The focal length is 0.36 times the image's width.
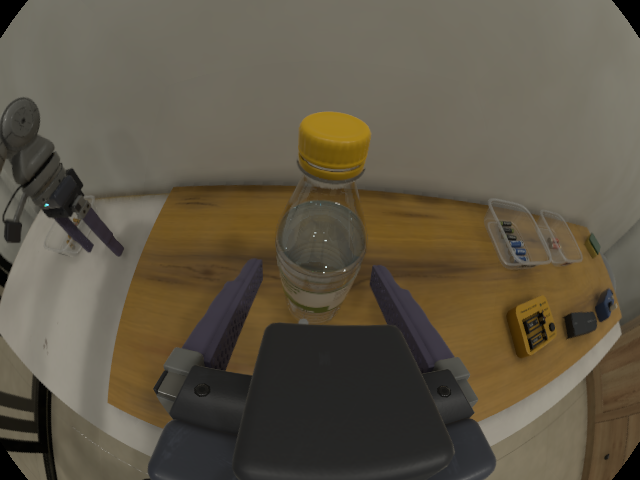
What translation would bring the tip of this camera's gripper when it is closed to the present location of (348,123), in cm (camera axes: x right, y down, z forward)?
(1.4, -7.5, -7.8)

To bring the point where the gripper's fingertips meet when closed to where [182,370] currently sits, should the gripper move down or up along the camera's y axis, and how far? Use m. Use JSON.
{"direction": "down", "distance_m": 0.019}

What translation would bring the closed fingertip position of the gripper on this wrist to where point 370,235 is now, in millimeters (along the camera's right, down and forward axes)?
(76, -31, 160)

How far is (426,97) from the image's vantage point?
0.24 meters

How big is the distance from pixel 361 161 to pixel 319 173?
0.061 ft

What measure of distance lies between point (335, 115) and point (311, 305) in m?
0.14

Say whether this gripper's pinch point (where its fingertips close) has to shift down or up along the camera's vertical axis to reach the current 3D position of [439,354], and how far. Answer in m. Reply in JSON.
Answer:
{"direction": "down", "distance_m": 0.022}

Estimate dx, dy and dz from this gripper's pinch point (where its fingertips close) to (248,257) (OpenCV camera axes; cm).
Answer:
(-9.3, -0.1, 12.6)

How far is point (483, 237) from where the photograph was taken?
1.131 feet

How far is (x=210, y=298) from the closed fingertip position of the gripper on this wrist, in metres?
0.17

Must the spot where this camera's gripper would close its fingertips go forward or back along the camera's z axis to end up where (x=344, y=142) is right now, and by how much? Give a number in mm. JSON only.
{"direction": "back", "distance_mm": 87}

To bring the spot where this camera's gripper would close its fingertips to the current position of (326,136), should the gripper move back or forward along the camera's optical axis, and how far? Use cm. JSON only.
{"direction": "back", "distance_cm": 8.6}

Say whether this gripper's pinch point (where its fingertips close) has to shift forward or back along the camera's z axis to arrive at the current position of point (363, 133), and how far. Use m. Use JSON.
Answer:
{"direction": "back", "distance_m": 0.083}

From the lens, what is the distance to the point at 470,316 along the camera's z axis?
0.853 feet

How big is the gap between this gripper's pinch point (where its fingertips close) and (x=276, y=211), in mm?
198

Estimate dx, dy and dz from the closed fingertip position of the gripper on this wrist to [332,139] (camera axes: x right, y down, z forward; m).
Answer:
(0.007, -0.062, -0.087)

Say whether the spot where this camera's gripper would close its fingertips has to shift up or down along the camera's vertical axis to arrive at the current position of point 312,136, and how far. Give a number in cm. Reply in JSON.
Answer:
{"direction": "up", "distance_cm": 6.4}

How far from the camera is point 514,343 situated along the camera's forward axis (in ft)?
0.75

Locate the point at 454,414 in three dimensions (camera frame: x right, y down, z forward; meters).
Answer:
(0.036, 0.046, 0.040)

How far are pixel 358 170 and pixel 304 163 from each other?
24 mm
